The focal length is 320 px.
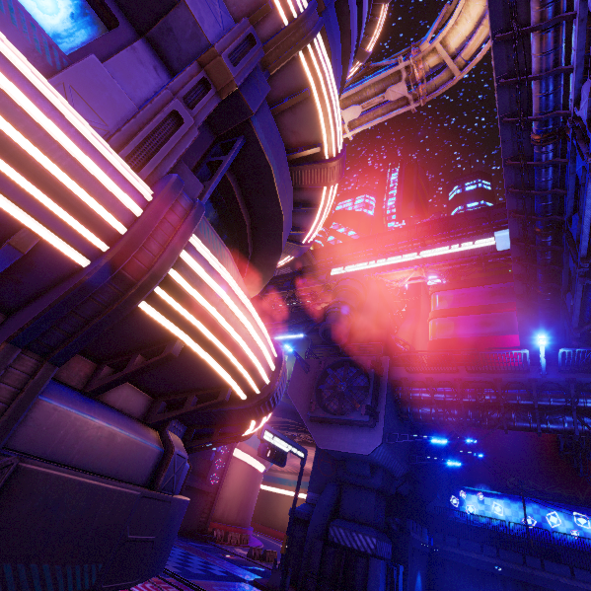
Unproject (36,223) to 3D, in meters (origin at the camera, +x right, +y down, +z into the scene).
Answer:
(-1.39, -0.39, 1.69)

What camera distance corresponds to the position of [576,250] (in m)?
13.0

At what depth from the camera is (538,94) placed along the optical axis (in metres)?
11.8

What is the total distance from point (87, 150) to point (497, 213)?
55696 mm

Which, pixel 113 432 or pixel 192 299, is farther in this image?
pixel 113 432

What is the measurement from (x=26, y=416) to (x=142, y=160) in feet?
6.38

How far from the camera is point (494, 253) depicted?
4405 centimetres

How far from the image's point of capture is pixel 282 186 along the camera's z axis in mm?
5036

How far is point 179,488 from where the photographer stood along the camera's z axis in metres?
3.81

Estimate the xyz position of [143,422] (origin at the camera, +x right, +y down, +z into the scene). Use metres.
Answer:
(-1.46, 1.23, 2.99)

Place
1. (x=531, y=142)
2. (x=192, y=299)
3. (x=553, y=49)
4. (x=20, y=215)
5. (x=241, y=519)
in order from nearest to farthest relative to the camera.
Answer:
(x=20, y=215) → (x=192, y=299) → (x=553, y=49) → (x=531, y=142) → (x=241, y=519)

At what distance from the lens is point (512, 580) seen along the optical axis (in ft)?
68.8

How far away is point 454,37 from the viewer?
632 inches

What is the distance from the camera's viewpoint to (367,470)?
19.3 metres

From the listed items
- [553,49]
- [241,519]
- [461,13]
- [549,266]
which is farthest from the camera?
[241,519]

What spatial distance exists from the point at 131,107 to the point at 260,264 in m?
3.84

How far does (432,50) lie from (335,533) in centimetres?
2709

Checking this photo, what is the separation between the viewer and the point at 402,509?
85.8 ft

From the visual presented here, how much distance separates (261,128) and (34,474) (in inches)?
170

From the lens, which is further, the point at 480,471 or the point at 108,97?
the point at 480,471

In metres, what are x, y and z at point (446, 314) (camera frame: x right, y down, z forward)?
(20.80, 2.64, 43.76)

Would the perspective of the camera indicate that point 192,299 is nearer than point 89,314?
No

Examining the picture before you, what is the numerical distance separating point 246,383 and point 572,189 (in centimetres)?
1561
